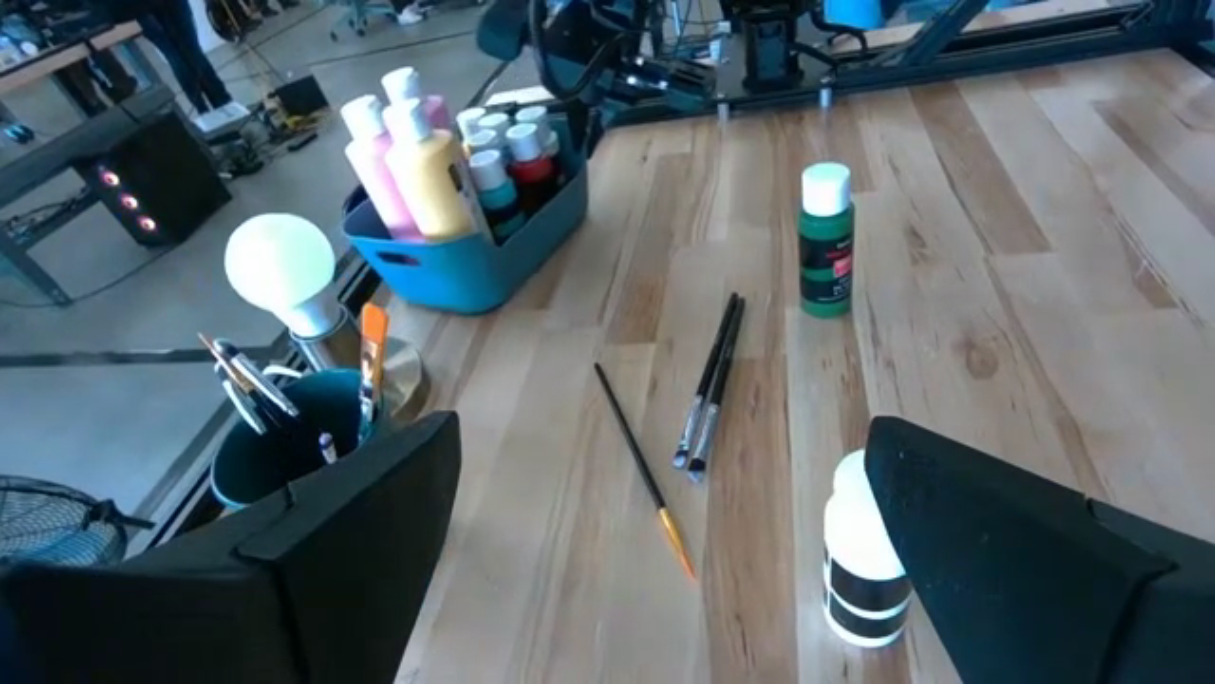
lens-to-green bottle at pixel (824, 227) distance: 36.7 centimeters
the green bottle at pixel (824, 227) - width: 3.0 centimeters
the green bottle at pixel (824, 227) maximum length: 10.1 centimeters
